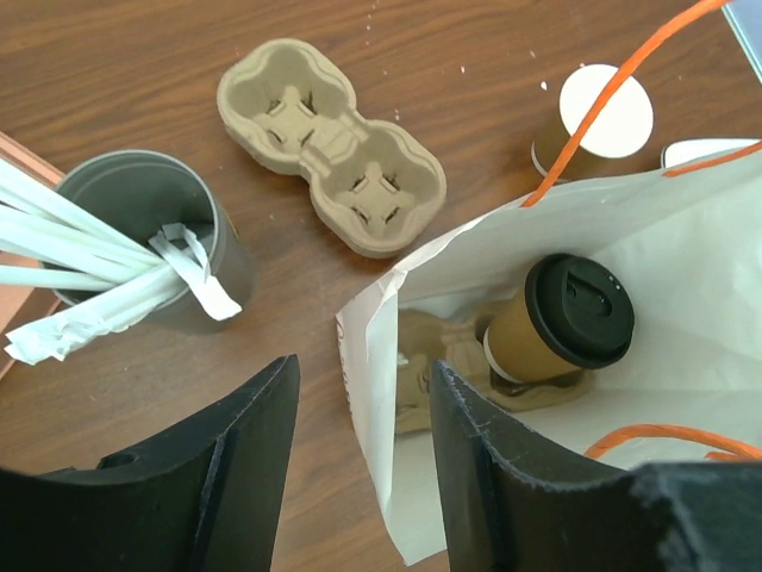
Relative to the hand, does the paper bag at <679, 238> fall on the left or right?
Right for the paper bag at <679, 238>.

Hey, is the black lid at <578, 303> within 10 centimeters of your fingertips right now?
No

